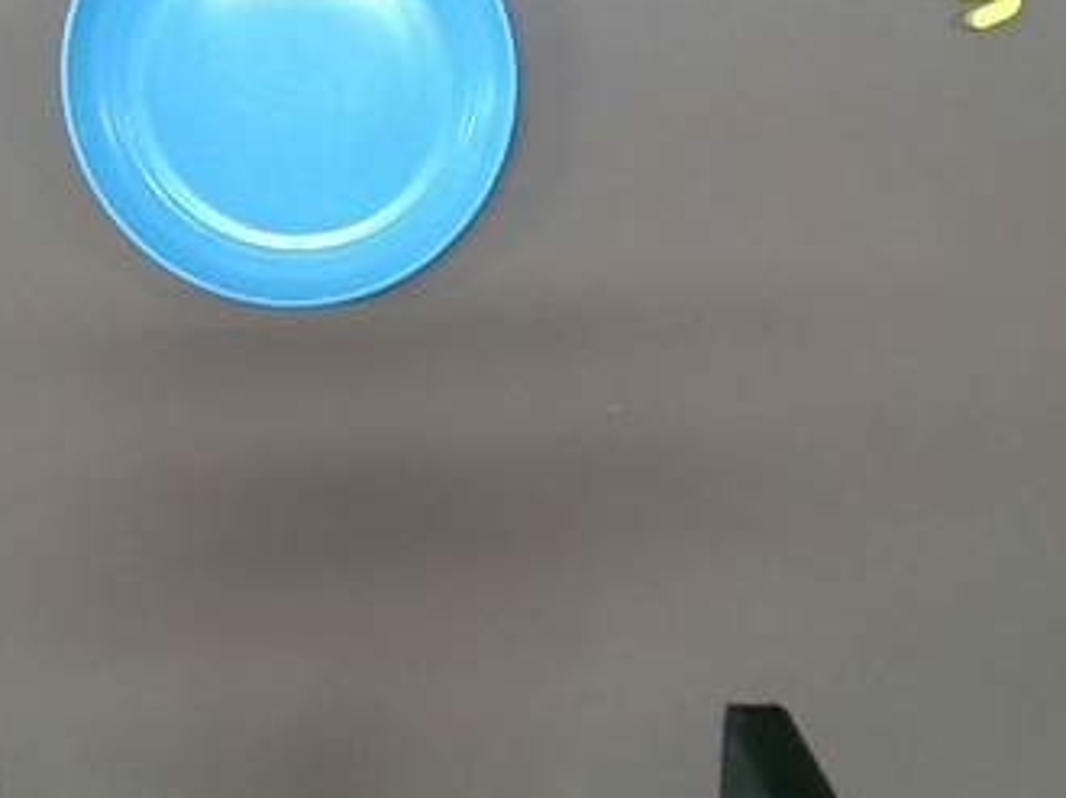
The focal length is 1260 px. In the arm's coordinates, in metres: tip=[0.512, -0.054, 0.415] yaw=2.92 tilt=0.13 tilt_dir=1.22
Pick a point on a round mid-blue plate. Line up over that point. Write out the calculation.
Round mid-blue plate: pixel (285, 53)
Going straight down, the gripper lands at: (428, 199)
Gap right in the image ≈ -0.063 m
Gap up in the image ≈ 0.066 m
Image right, in the arm's axes = (cos(yaw), sin(yaw)) = (cos(2.92), sin(2.92)) = (-0.976, 0.220)
Image up, in the arm's axes = (-sin(yaw), cos(yaw)) = (-0.220, -0.976)
Move = gap right × image right + gap up × image up = -0.063 × (-0.976, 0.220) + 0.066 × (-0.220, -0.976) = (0.047, -0.078) m
New position = tip + move = (0.512, -0.054) + (0.047, -0.078) = (0.559, -0.132) m
Distance to move = √(0.047² + (-0.078)²) = 0.091 m
Lined up before moving (within 0.02 m)? 0.091 ≥ 0.02, so no
